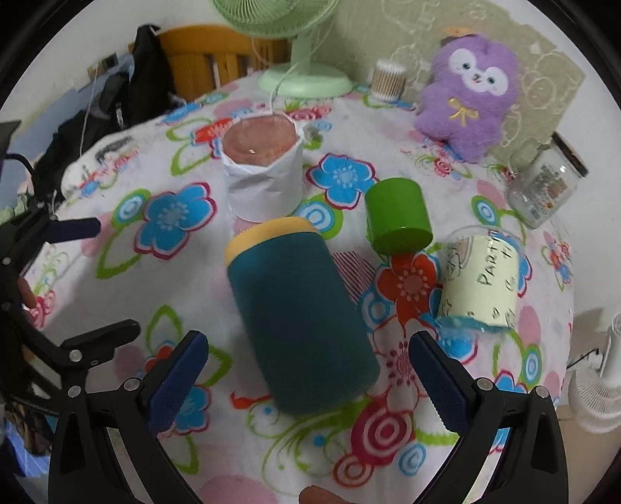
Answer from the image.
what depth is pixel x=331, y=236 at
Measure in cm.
Looks like 20.1 centimeters.
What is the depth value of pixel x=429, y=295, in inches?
Estimated at 7.2 inches.
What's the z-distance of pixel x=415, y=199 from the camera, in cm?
It's 16.4 centimeters away.
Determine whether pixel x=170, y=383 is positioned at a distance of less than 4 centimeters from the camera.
no
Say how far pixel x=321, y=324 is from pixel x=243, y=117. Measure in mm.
They're about 163 millimeters apart.
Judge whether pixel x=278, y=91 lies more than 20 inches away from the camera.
no
